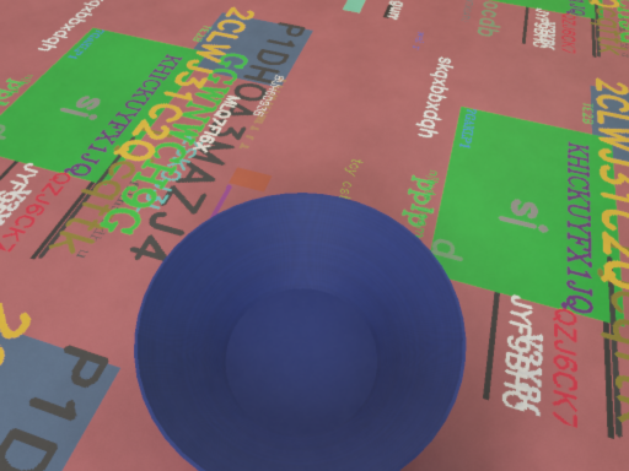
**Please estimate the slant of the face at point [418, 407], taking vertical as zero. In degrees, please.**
34 deg

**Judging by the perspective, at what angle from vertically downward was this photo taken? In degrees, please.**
35 deg

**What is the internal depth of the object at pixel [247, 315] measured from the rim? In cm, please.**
5.0 cm

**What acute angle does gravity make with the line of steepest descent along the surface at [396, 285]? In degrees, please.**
35 deg

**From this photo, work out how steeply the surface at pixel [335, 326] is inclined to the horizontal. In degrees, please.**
0 deg

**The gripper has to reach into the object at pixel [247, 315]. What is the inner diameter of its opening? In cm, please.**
15.7 cm

